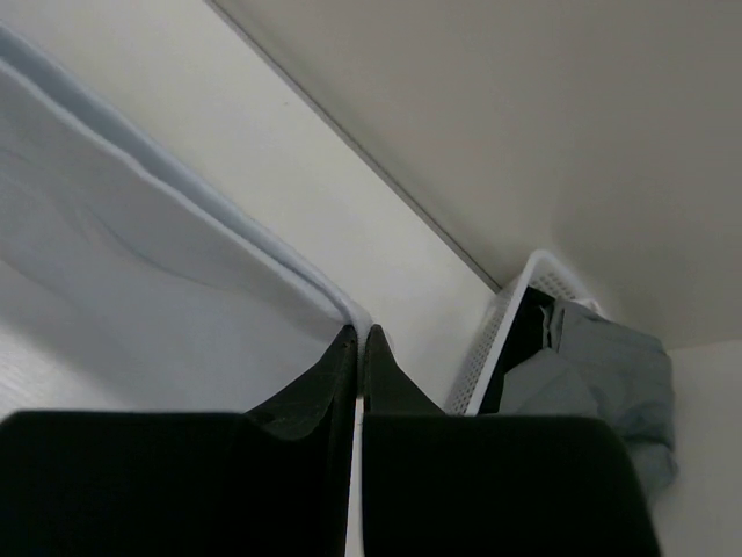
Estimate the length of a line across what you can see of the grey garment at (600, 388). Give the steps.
Real size ~ 20.1 cm
Edge pixels: (539, 352), (673, 432)
Apparent size = sqrt((673 - 539)**2 + (432 - 352)**2) = 156 px
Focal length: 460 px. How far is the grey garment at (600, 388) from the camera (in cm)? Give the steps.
Depth = focal length * real size / apparent size = 460 * 20.1 / 156 = 59.3 cm
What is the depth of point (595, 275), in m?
0.640
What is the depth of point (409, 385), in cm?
9.2
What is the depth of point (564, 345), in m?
0.598
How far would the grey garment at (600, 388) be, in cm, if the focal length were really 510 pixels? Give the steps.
Depth = focal length * real size / apparent size = 510 * 20.1 / 156 = 65.7 cm
